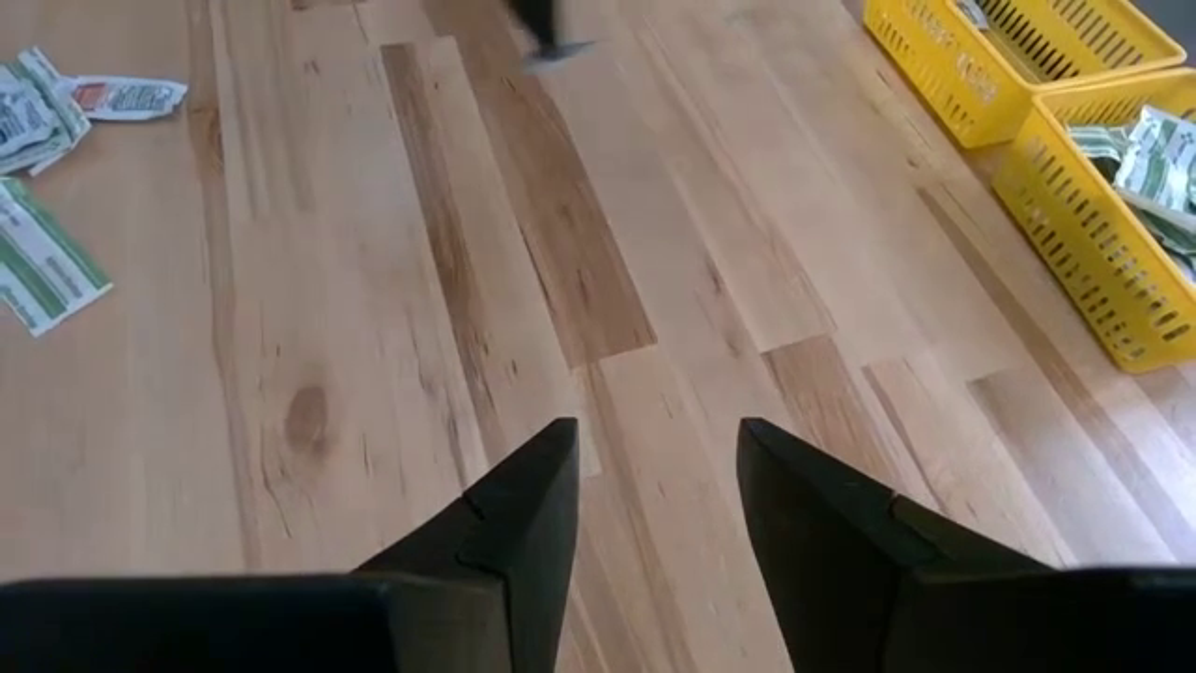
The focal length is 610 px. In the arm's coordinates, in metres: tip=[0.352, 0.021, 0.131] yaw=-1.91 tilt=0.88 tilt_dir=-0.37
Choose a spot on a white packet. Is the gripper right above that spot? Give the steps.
White packet: pixel (118, 100)
Going straight down, the gripper lands at: (625, 570)
Gap right in the picture ≈ -0.267 m
Gap up in the picture ≈ 0.224 m
Picture right, in the arm's axes = (cos(yaw), sin(yaw)) = (cos(-1.91), sin(-1.91)) = (-0.333, -0.943)
Picture up, in the arm's axes = (-sin(yaw), cos(yaw)) = (0.943, -0.333)
Move = gap right · picture right + gap up · picture up = -0.267 · (-0.333, -0.943) + 0.224 · (0.943, -0.333) = (0.300, 0.177) m
Target = tip + move = (0.352, 0.021) + (0.300, 0.177) = (0.652, 0.198) m
Length of the move = √(0.300² + 0.177²) = 0.348 m
Lined up (within 0.02 m)? 0.348 ≥ 0.02, so no
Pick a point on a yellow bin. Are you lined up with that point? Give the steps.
Yellow bin: pixel (1056, 45)
Going straight down, the gripper lands at: (625, 570)
Gap right in the picture ≈ 0.274 m
Gap up in the picture ≈ 0.314 m
Picture right, in the arm's axes = (cos(yaw), sin(yaw)) = (cos(-1.91), sin(-1.91)) = (-0.333, -0.943)
Picture up, in the arm's axes = (-sin(yaw), cos(yaw)) = (0.943, -0.333)
Move = gap right · picture right + gap up · picture up = 0.274 · (-0.333, -0.943) + 0.314 · (0.943, -0.333) = (0.205, -0.363) m
Target = tip + move = (0.352, 0.021) + (0.205, -0.363) = (0.557, -0.342) m
Length of the move = √(0.205² + (-0.363)²) = 0.417 m
Lined up (within 0.02 m)? 0.417 ≥ 0.02, so no
